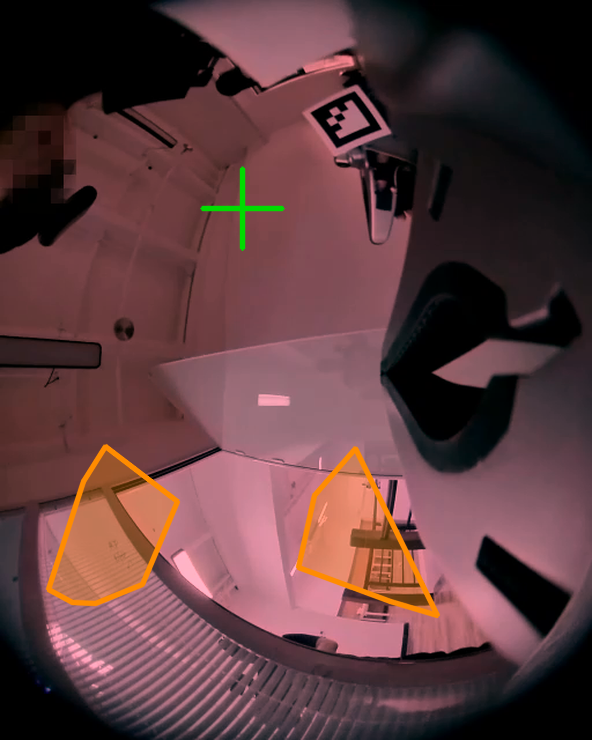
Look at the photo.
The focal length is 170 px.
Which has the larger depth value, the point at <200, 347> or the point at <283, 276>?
the point at <200, 347>
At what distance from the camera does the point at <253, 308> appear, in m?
1.57 metres
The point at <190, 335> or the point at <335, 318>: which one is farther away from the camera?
the point at <190, 335>
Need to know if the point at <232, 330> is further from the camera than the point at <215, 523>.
no
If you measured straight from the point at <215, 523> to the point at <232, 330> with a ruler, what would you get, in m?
2.85 metres
